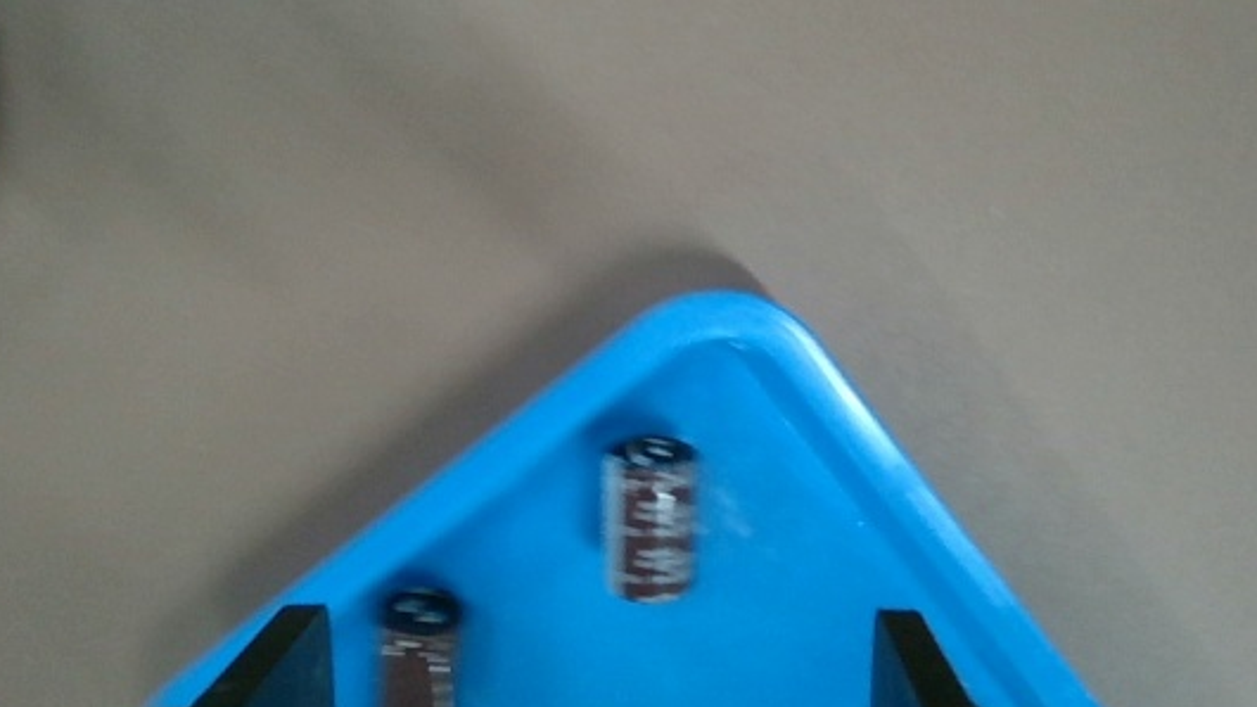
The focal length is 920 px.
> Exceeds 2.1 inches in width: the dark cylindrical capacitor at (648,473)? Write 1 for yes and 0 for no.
0
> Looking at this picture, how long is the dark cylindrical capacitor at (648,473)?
2.0 inches
